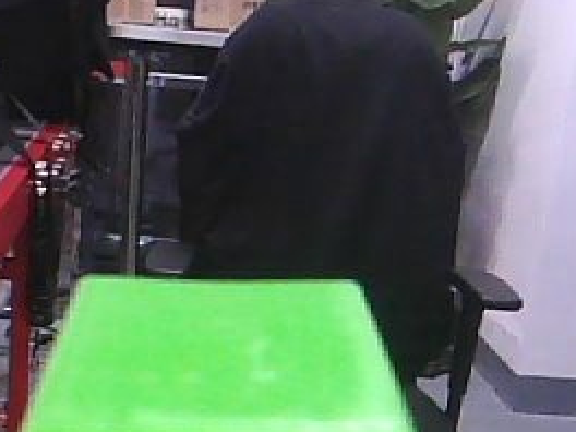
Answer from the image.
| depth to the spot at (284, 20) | 2.0 meters |
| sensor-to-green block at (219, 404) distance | 0.1 meters |
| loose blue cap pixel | Not in this picture |
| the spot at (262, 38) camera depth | 2.0 meters |
